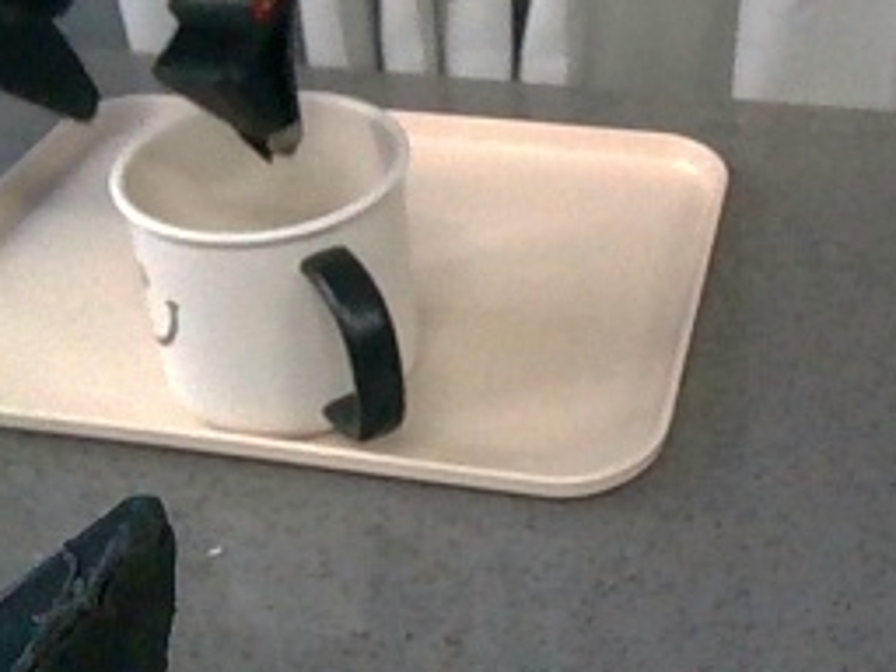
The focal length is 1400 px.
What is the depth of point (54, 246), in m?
0.568
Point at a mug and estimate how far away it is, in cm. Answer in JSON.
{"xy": [274, 260], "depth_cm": 42.2}
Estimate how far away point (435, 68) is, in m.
0.706
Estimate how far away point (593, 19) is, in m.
0.676
